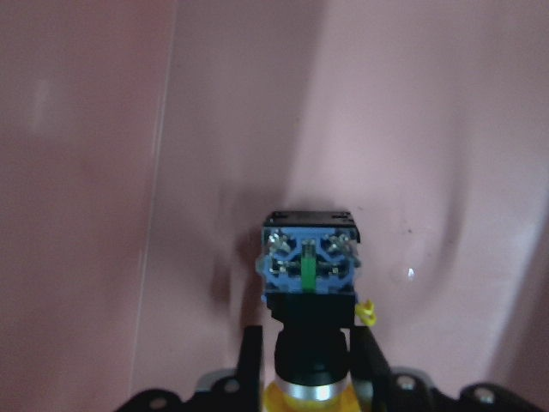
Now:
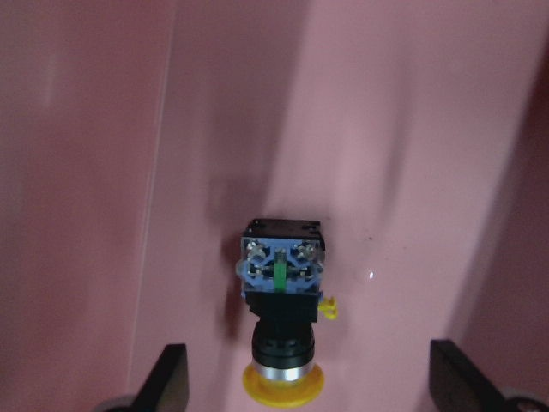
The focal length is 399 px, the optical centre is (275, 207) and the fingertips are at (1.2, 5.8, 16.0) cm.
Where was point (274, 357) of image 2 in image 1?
[302, 372]
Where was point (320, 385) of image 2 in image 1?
[356, 407]
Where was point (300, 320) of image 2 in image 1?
[333, 327]
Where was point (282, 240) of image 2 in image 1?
[311, 229]
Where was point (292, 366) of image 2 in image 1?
[323, 382]
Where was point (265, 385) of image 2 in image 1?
[292, 407]
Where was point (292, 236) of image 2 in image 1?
[322, 224]
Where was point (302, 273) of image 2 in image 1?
[335, 269]
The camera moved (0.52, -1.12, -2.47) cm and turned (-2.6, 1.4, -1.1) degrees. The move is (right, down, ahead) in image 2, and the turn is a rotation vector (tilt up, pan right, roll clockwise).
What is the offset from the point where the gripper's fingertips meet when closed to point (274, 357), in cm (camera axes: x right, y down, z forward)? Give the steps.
Same point in image 1: (302, 372)
Lens distortion: small
Corrected for the turn = (302, 372) rotated by (2.6, -1.4, 1.1) degrees = (289, 351)
Disparity in x = 289 - 274 = 15 px
Pixels from centre = 289 - 275 = 14 px
Depth = (focal length * move right - pixels from centre * move ahead) / disparity = (399 * 0.52 - 14 * (-2.47)) / 15 = (207.48 - (-34.58)) / 15 = 242.06 / 15 = 16.1 cm
Right of the camera = (x - centre x) * depth / focal length = (274 - 275) * 16.1 / 399 = 0.0 cm
Down from the camera = (y - centre y) * depth / focal length = (357 - 207) * 16.1 / 399 = 6.1 cm
Offset = (right, down, depth) - fingertips = (0.0, 6.1, 16.1) - (1.2, 5.8, 16.0) = (-1.2, 0.3, 0.1) cm
Between the fingers? yes
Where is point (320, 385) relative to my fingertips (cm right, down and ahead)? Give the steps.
Same point in image 1: (356, 407)
Lens distortion: small
Corrected for the turn = (356, 407) rotated by (2.6, -1.4, 1.1) degrees = (341, 385)
Disparity in x = 341 - 320 = 21 px
Pixels from centre = 341 - 275 = 66 px
Depth = (focal length * move right - pixels from centre * move ahead) / disparity = (399 * 0.52 - 66 * (-2.47)) / 21 = (207.48 - (-163.02)) / 21 = 370.5 / 21 = 17.6 cm
Right of the camera = (x - centre x) * depth / focal length = (320 - 275) * 17.6 / 399 = 2.0 cm
Down from the camera = (y - centre y) * depth / focal length = (385 - 207) * 17.6 / 399 = 7.9 cm
Offset = (right, down, depth) - fingertips = (2.0, 7.9, 17.6) - (1.2, 5.8, 16.0) = (0.8, 2.1, 1.6) cm
Between the fingers? no
